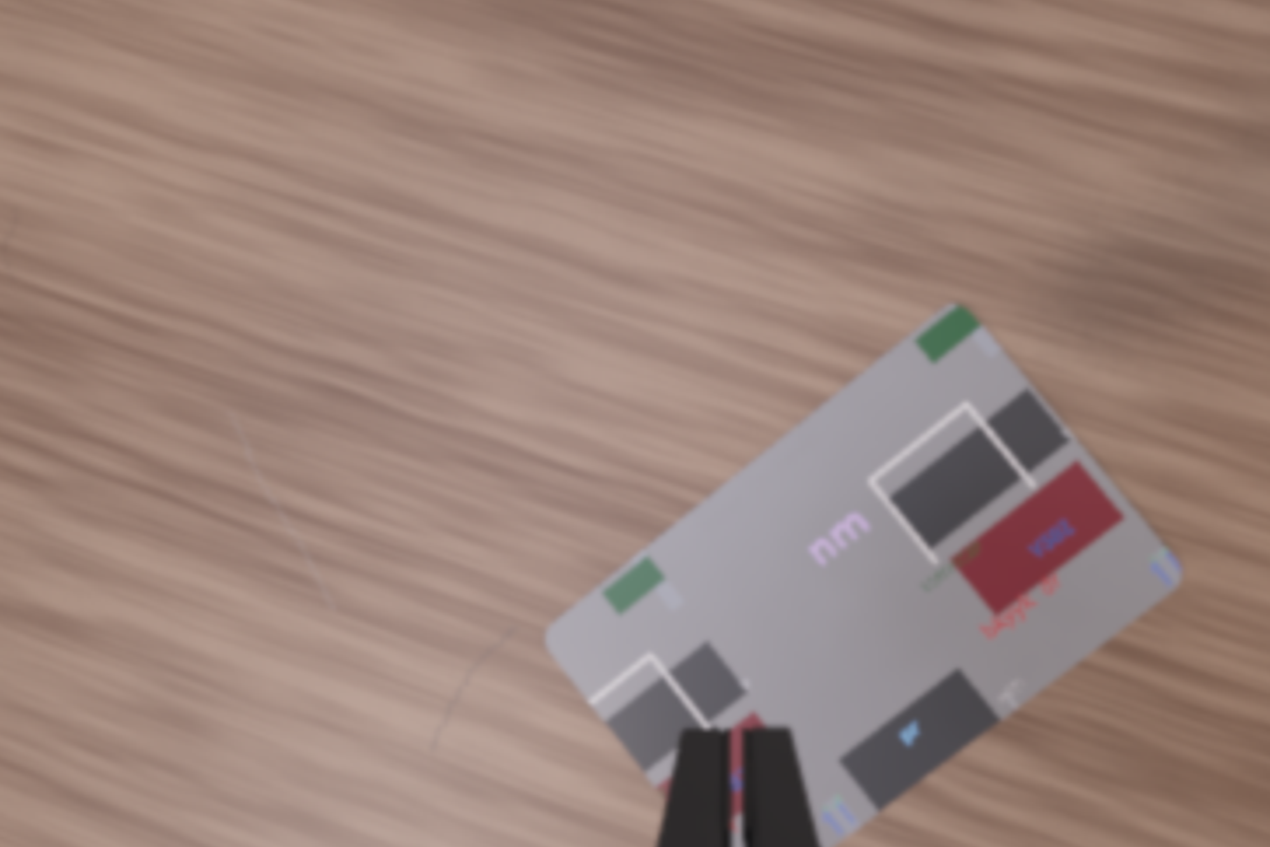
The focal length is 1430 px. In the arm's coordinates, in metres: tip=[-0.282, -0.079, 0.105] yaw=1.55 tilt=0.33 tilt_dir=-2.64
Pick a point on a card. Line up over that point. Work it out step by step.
Card: at (872, 582)
Going straight down, the gripper lands at: (804, 604)
Error right in the image: about 0.011 m
Error up in the image: about 0.004 m
Image right, in the arm's axes = (cos(yaw), sin(yaw)) = (cos(1.55), sin(1.55)) = (0.021, 1.000)
Image up, in the arm's axes = (-sin(yaw), cos(yaw)) = (-1.000, 0.021)
Move = error right * image right + error up * image up = 0.011 * (0.021, 1.000) + 0.004 * (-1.000, 0.021) = (-0.004, 0.011) m
New position = tip + move = (-0.282, -0.079) + (-0.004, 0.011) = (-0.286, -0.068) m
Distance to move = sqrt((-0.004)^2 + 0.011^2) = 0.012 m
Lined up already (within 0.02 m)? 0.012 < 0.02, so yes
